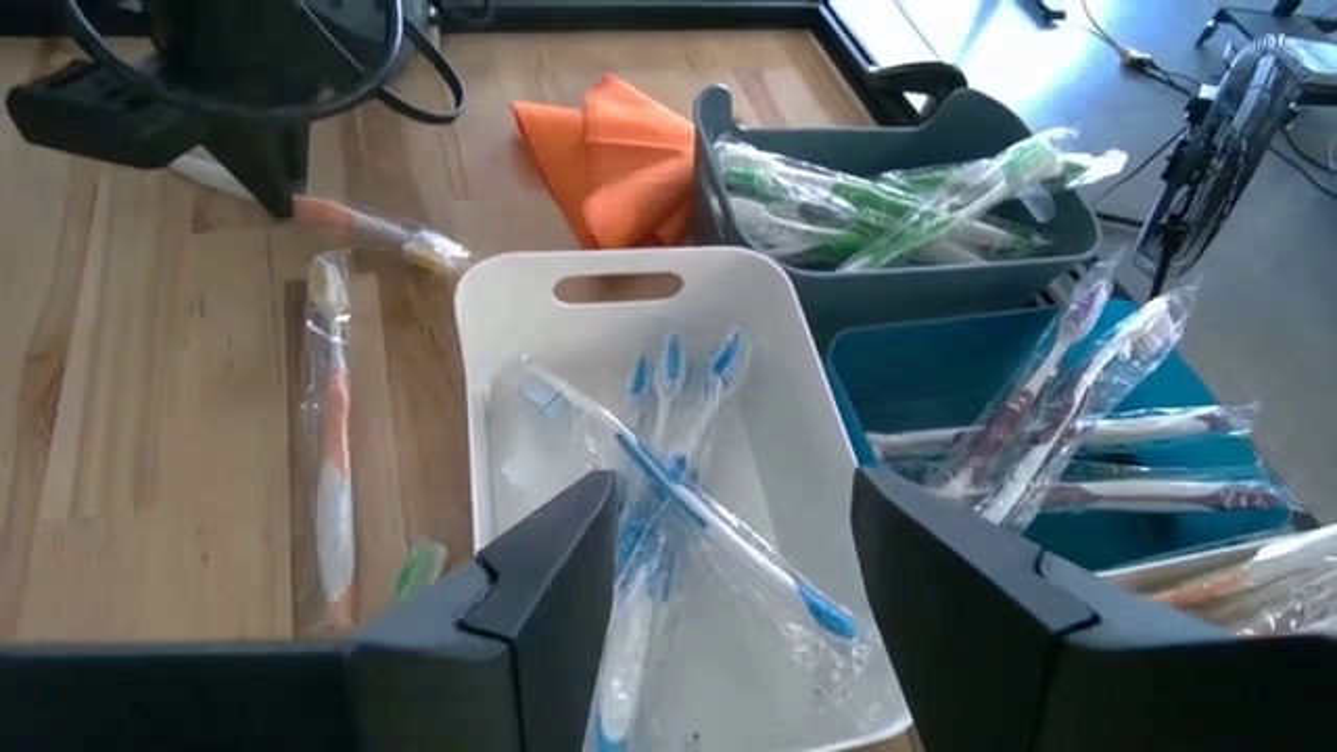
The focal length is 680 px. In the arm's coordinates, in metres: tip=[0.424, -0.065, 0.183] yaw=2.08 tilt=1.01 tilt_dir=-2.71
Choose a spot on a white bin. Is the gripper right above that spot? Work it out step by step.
White bin: at (782, 477)
Going straight down, the gripper lands at: (650, 711)
Gap right in the image ≈ 0.050 m
Gap up in the image ≈ 0.088 m
Image right, in the arm's axes = (cos(yaw), sin(yaw)) = (cos(2.08), sin(2.08)) = (-0.487, 0.873)
Image up, in the arm's axes = (-sin(yaw), cos(yaw)) = (-0.873, -0.487)
Move = gap right × image right + gap up × image up = 0.050 × (-0.487, 0.873) + 0.088 × (-0.873, -0.487) = (-0.101, 0.001) m
New position = tip + move = (0.424, -0.065) + (-0.101, 0.001) = (0.323, -0.064) m
Distance to move = √((-0.101)² + 0.001²) = 0.101 m
Lined up (within 0.02 m)? 0.101 ≥ 0.02, so no
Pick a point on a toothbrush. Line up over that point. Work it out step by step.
Toothbrush: at (550, 393)
Going straight down, the gripper lands at: (650, 711)
Gap right in the image ≈ -0.052 m
Gap up in the image ≈ 0.125 m
Image right, in the arm's axes = (cos(yaw), sin(yaw)) = (cos(2.08), sin(2.08)) = (-0.487, 0.873)
Image up, in the arm's axes = (-sin(yaw), cos(yaw)) = (-0.873, -0.487)
Move = gap right × image right + gap up × image up = -0.052 × (-0.487, 0.873) + 0.125 × (-0.873, -0.487) = (-0.084, -0.106) m
New position = tip + move = (0.424, -0.065) + (-0.084, -0.106) = (0.340, -0.171) m
Distance to move = √((-0.084)² + (-0.106)²) = 0.135 m
Lined up before the move (within 0.02 m)? 0.135 ≥ 0.02, so no
